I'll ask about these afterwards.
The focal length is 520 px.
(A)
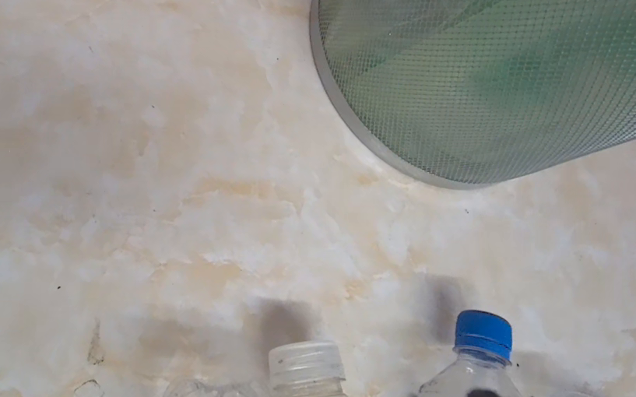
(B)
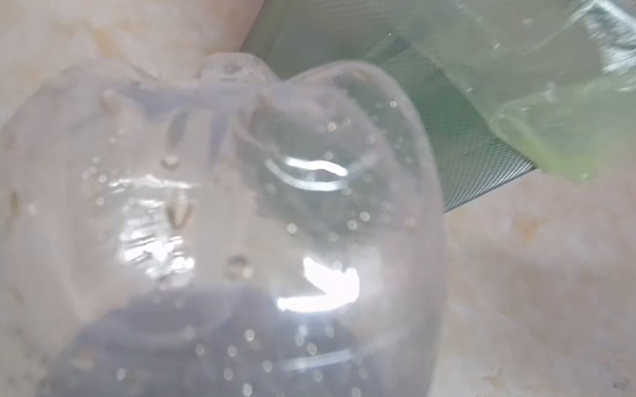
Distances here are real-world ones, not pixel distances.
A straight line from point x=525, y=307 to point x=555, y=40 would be 0.376 m long.
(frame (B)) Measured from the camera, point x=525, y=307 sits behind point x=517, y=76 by 0.310 m.
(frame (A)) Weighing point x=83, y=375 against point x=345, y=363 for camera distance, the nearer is point x=83, y=375.
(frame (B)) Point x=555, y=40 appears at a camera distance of 0.239 m.
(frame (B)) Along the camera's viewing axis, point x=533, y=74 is 0.255 m out.
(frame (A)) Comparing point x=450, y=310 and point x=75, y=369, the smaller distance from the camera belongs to point x=75, y=369.
